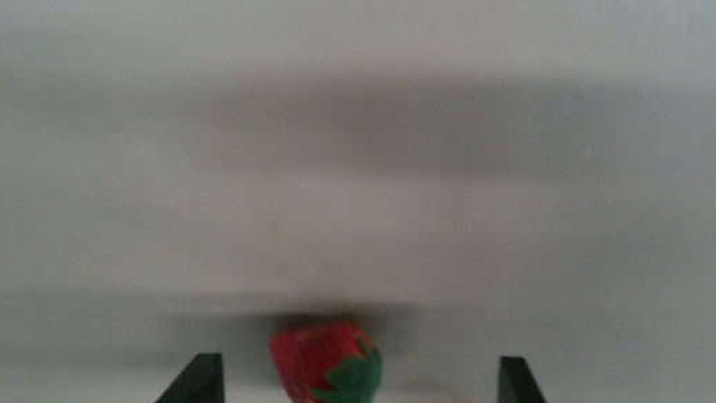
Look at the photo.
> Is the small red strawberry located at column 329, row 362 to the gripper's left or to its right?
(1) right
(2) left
2
